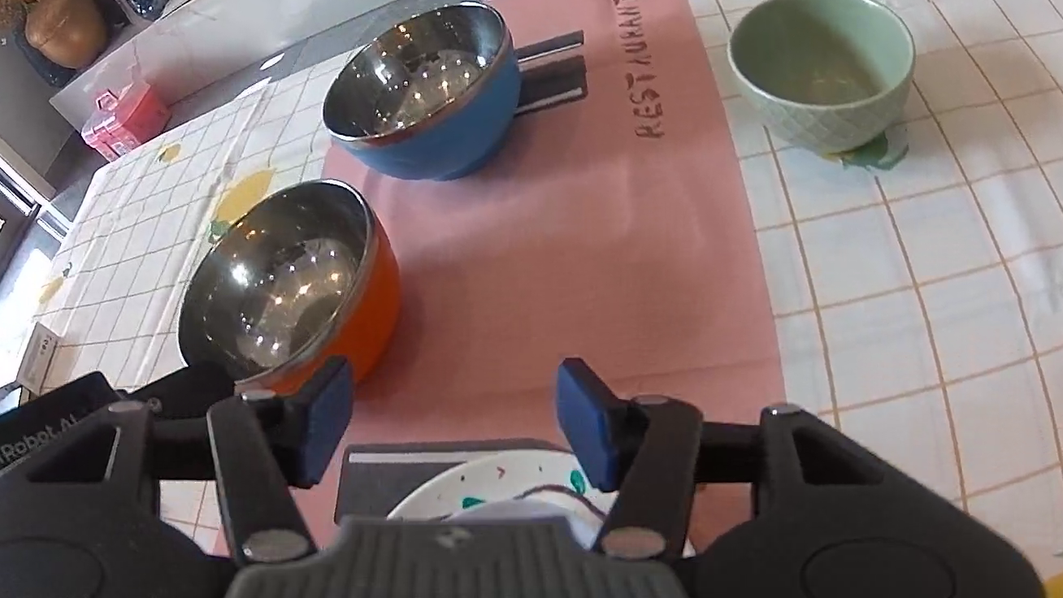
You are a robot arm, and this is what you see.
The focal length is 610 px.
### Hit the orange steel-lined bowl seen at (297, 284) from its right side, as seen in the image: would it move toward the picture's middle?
No

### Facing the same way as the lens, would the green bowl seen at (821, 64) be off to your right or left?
Right

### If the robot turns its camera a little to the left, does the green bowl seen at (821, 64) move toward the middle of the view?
No

